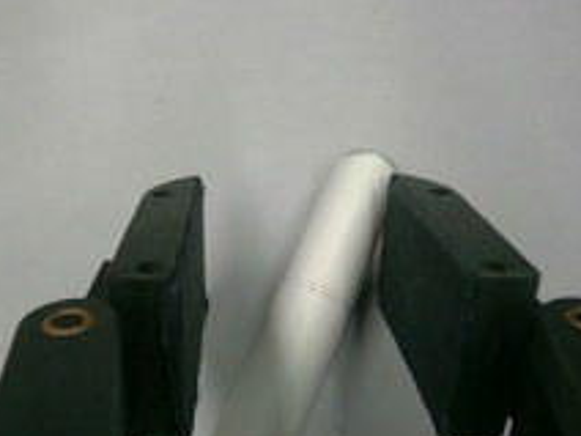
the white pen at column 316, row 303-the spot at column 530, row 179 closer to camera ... white pen at column 316, row 303
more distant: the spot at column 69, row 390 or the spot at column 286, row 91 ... spot at column 286, row 91
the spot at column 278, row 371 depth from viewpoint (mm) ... 93
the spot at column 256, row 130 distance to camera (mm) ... 124
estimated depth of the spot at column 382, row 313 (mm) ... 97
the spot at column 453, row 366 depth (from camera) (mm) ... 68
